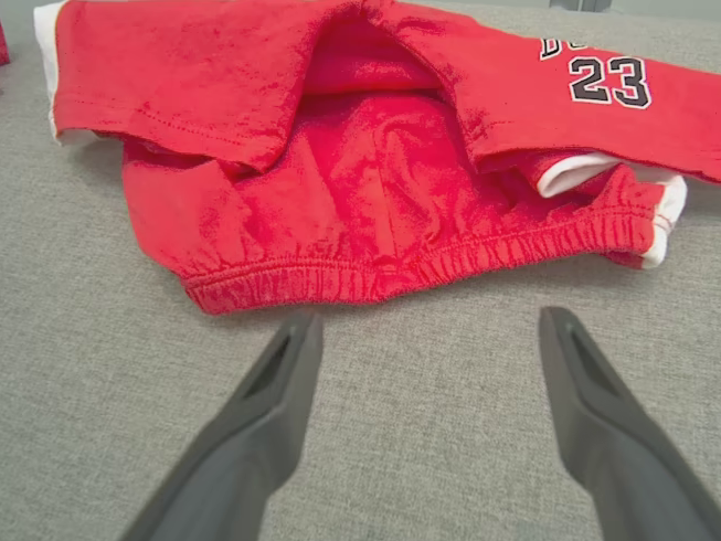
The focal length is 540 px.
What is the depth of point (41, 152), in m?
0.31
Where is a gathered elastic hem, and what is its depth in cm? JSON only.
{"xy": [285, 280], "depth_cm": 20.9}
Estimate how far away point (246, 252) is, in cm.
21.0
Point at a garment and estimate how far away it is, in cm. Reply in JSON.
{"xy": [383, 148], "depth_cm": 25.3}
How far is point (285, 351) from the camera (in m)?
0.10
